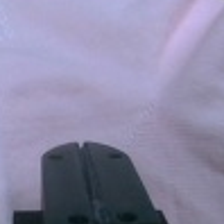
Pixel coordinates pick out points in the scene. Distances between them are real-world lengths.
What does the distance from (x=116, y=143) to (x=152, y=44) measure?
3.5cm

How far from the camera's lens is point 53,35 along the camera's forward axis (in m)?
0.138

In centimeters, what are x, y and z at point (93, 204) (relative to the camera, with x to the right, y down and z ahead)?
(-0.3, 1.6, 8.2)

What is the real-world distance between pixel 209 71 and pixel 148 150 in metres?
0.027

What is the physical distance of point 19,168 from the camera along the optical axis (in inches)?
4.12

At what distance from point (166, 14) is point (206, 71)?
0.090ft

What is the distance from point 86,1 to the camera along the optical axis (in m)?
0.152

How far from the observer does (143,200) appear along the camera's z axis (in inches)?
3.22

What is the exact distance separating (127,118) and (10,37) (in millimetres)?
43

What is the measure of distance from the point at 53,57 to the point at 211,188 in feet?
0.175

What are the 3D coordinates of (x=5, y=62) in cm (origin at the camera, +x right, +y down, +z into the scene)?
(-2.8, -1.3, 12.7)

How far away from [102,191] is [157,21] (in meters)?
0.070

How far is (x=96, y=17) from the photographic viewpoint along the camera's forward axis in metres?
0.145

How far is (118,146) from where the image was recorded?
11.3cm

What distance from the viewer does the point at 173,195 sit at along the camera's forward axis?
105 millimetres

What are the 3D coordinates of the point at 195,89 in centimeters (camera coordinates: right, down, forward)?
(1.9, -0.5, 12.0)

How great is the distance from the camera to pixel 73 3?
151 millimetres

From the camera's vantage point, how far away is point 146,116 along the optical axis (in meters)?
0.118
